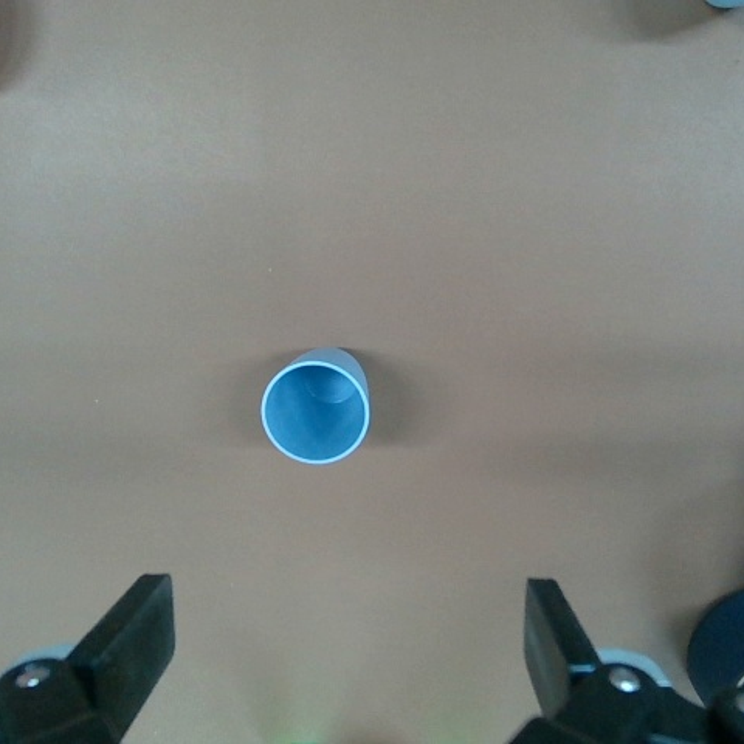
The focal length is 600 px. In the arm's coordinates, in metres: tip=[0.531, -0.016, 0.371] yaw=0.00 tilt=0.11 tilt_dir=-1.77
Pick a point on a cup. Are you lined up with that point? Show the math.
Cup: at (316, 402)
Going straight down, the gripper lands at: (387, 346)
Offset right in the image ≈ -0.063 m
Offset up in the image ≈ -0.048 m
Image right, in the arm's axes = (cos(yaw), sin(yaw)) = (cos(0.00), sin(0.00)) = (1.000, 0.000)
Image up, in the arm's axes = (-sin(yaw), cos(yaw)) = (0.000, 1.000)
Move = offset right · image right + offset up · image up = -0.063 · (1.000, 0.000) + (-0.048) · (0.000, 1.000) = (-0.063, -0.048) m
New position = tip + move = (0.531, -0.016) + (-0.063, -0.048) = (0.468, -0.064) m
Length of the move = √((-0.063)² + (-0.048)²) = 0.079 m
Lined up (within 0.02 m)? 0.079 ≥ 0.02, so no
